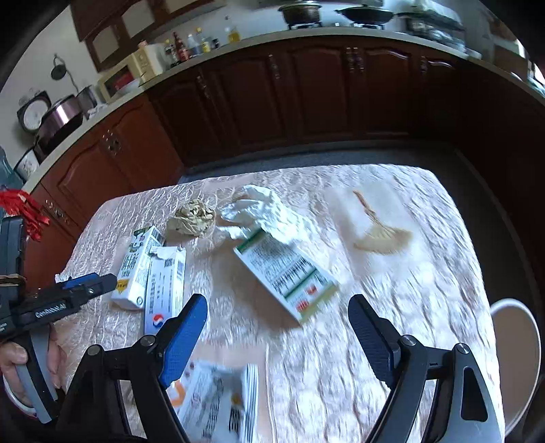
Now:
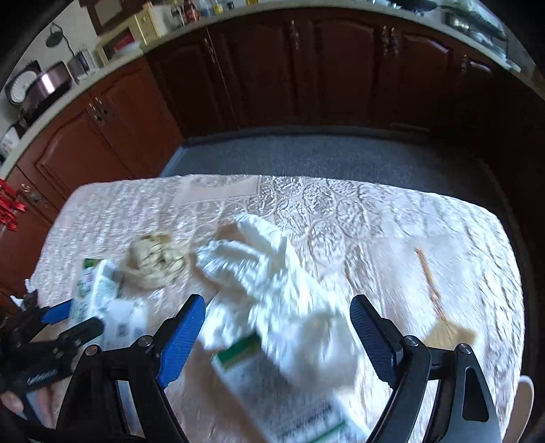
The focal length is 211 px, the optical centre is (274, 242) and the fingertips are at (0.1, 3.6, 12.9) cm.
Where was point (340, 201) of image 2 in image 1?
[305, 176]
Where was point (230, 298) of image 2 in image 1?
[243, 222]
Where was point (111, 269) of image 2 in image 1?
[157, 232]
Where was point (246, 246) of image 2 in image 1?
[250, 200]
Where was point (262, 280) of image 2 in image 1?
[260, 209]
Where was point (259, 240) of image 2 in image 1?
[258, 194]
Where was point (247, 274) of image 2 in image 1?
[252, 209]
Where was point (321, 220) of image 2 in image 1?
[293, 186]
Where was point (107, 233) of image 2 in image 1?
[147, 220]
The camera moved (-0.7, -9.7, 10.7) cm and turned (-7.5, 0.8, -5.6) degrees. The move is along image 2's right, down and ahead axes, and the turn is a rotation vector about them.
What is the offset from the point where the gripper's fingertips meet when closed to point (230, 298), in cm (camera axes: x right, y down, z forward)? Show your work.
Match in image 1: (243, 222)
Lens distortion: small
With the camera's turn undone = (243, 222) rotated by (7.5, -0.8, 5.6) degrees = (243, 190)
Shift in y = 190 - 298 = -108 px
Pixels from centre = 190 - 242 = -52 px
Depth = (focal length · move down - pixels from centre · move ahead) / shift = (211 · (-9.7) - (-52) · 10.7) / (-108) = (-2046.7 - (-556.4)) / (-108) = -1490.3 / (-108) = 13.8 cm
Right of the camera ≈ -3.0 cm
Down from the camera ≈ 3.8 cm
From the fingertips = (right, down, depth) - fingertips = (-3.0, 3.8, 13.8) - (0.1, 3.6, 12.9) = (-3.1, 0.2, 0.9) cm
Between the fingers? maybe
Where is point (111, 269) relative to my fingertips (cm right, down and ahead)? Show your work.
Match in image 1: (157, 232)
Lens distortion: too large to triangulate
Depth by eye ≈ 16.9 cm
Right of the camera ≈ -17.0 cm
Down from the camera ≈ 2.7 cm
From the fingertips = (right, down, depth) - fingertips = (-17.0, 2.7, 16.9) - (0.1, 3.6, 12.9) = (-17.1, -0.9, 4.0) cm
Between the fingers? no
